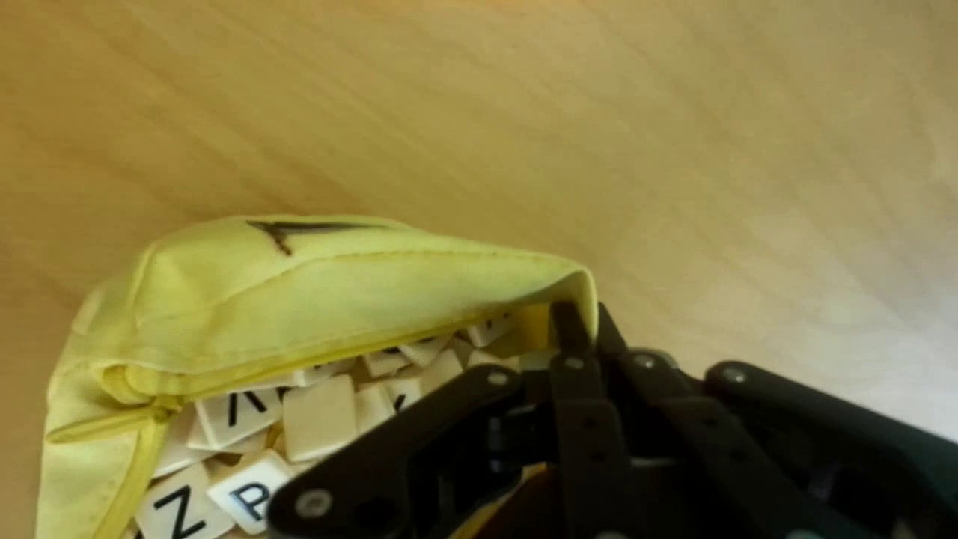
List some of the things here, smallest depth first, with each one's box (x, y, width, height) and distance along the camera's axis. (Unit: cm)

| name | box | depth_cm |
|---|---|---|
| white letter tile | [135, 463, 99, 76] | 14.6 |
| white letter tile | [196, 389, 86, 59] | 14.8 |
| white letter tile | [398, 335, 53, 33] | 16.0 |
| white letter tile | [362, 347, 49, 31] | 16.0 |
| white letter tile | [466, 314, 50, 34] | 16.3 |

